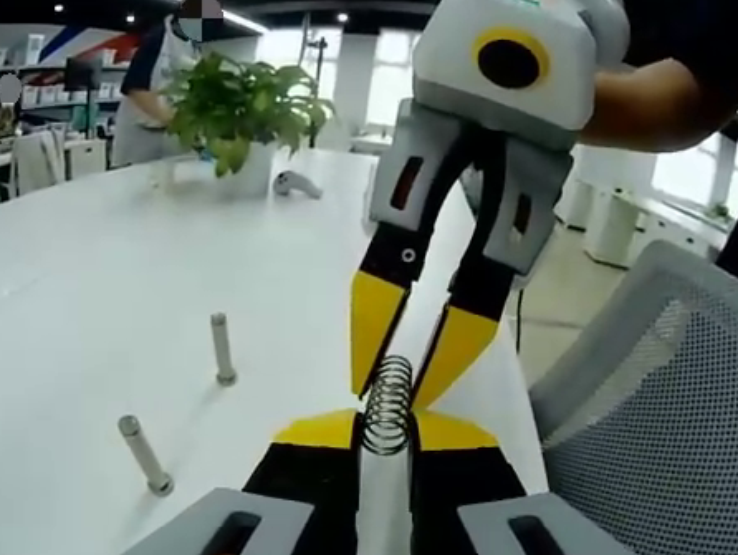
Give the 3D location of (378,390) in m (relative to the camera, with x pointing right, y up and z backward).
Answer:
(0.003, -0.044, -0.132)

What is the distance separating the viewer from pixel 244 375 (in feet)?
0.835

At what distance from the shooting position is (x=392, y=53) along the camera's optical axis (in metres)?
4.237

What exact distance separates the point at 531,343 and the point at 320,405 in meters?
1.813

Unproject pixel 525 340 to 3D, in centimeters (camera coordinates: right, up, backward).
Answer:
(85.8, -36.2, -178.5)

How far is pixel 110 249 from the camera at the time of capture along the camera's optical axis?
413mm

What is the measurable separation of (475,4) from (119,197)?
2.786ft

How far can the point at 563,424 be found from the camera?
241mm

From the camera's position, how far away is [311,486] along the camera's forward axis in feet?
0.230

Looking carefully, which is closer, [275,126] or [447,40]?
[447,40]

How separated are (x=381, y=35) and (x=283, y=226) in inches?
193.18

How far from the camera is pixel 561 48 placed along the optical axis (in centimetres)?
8.5

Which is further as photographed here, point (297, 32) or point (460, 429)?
point (297, 32)

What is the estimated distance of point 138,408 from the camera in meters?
0.198

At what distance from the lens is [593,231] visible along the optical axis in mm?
3221

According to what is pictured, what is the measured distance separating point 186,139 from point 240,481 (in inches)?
28.03

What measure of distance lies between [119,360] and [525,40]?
0.333 metres

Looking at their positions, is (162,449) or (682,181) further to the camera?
(682,181)

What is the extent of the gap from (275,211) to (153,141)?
36.69 inches

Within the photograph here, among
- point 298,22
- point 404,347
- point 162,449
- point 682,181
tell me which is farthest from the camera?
point 298,22

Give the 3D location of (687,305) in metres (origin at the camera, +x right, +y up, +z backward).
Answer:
(0.213, -0.025, -0.163)

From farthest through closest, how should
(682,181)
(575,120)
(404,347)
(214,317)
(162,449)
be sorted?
1. (682,181)
2. (404,347)
3. (214,317)
4. (162,449)
5. (575,120)

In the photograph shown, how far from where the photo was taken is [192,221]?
0.564 metres
